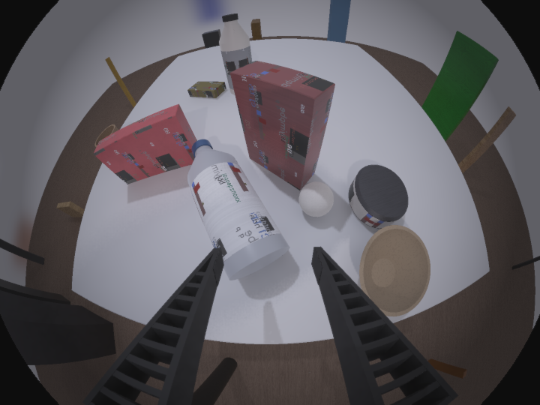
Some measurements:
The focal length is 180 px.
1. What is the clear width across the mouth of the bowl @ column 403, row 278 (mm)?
95mm
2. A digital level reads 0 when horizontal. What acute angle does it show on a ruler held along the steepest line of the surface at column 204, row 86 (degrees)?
1 degree
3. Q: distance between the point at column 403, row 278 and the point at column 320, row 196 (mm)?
153mm
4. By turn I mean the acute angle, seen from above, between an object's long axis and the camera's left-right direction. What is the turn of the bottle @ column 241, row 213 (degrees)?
60 degrees
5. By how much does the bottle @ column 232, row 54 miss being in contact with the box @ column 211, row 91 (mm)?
13mm
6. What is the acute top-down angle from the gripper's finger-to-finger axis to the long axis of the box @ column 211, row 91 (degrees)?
25 degrees
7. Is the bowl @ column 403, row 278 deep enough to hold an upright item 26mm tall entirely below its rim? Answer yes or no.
yes
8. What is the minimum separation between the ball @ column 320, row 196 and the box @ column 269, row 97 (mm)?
7mm
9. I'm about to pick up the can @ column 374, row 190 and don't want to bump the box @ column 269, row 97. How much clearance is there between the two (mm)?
55mm
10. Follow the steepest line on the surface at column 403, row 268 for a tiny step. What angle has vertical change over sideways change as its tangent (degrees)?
47 degrees
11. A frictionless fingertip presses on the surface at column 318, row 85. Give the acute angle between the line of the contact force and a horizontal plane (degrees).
90 degrees
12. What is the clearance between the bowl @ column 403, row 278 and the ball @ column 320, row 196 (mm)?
58mm
